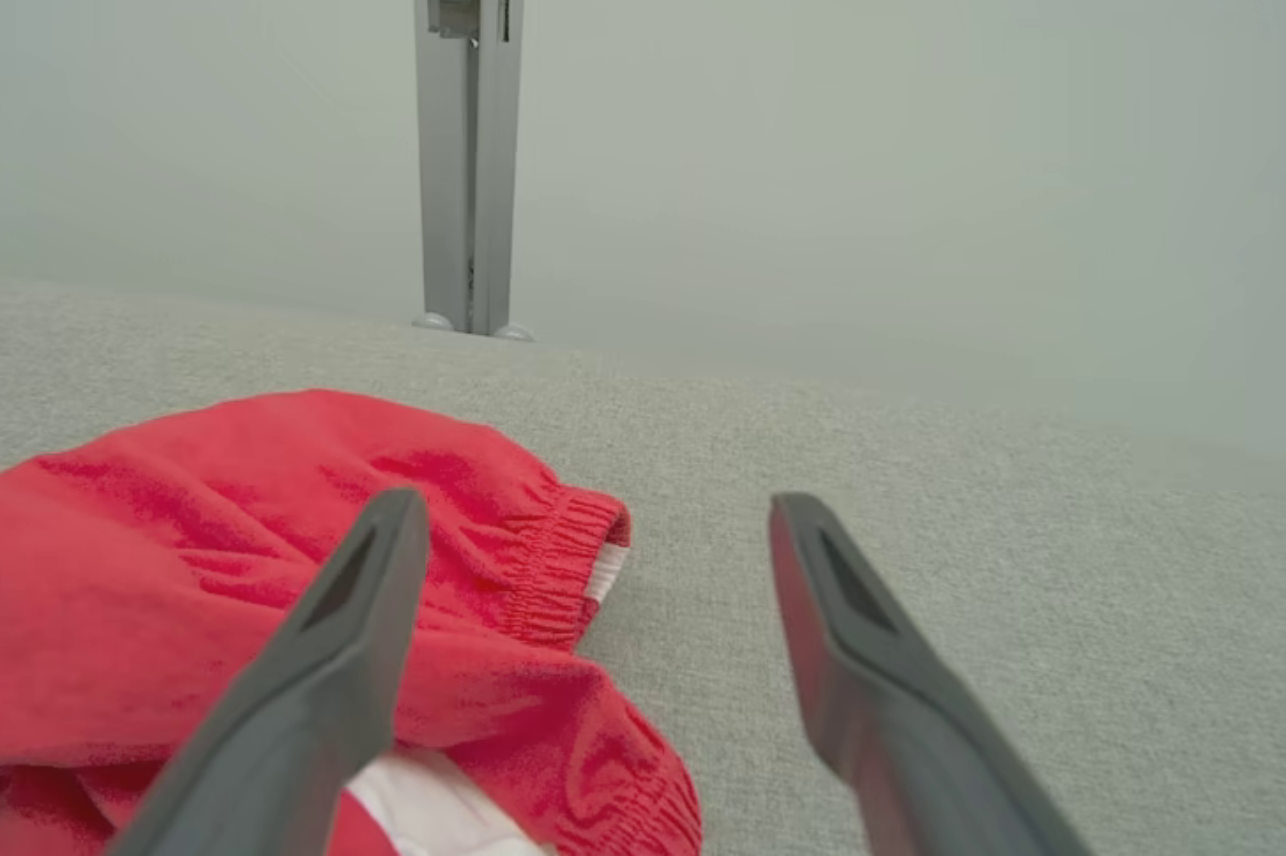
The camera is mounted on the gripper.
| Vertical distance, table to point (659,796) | 5.2 cm |
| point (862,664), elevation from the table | 13.5 cm |
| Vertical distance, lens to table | 19.4 cm |
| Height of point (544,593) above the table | 3.7 cm |
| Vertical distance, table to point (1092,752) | 0.0 cm |
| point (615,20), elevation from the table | 11.6 cm |
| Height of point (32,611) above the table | 6.0 cm |
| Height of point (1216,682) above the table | 0.0 cm |
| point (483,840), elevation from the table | 4.1 cm |
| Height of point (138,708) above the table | 5.5 cm |
